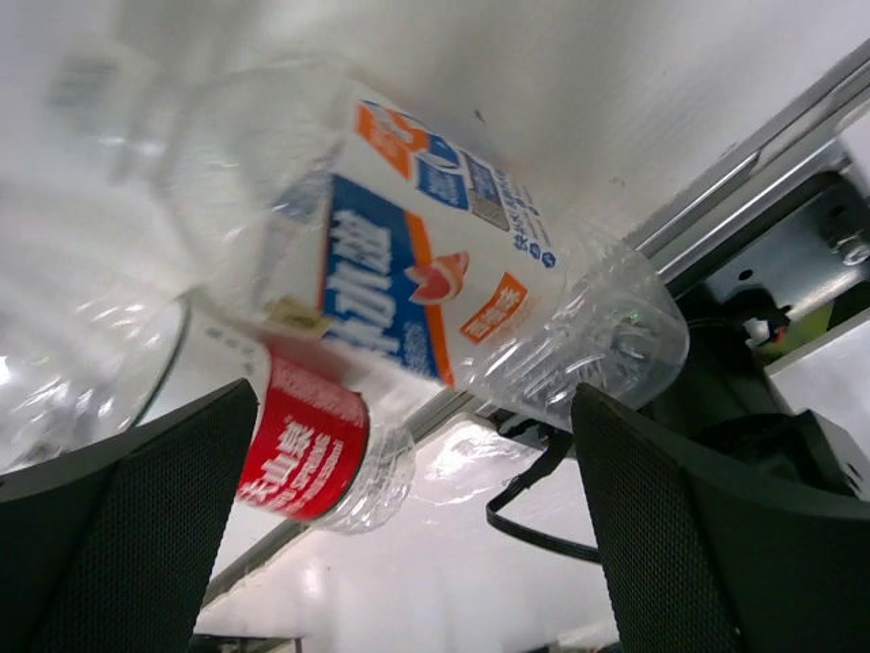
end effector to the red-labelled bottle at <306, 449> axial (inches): 0.7
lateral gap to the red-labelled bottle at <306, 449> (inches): left: 1.8
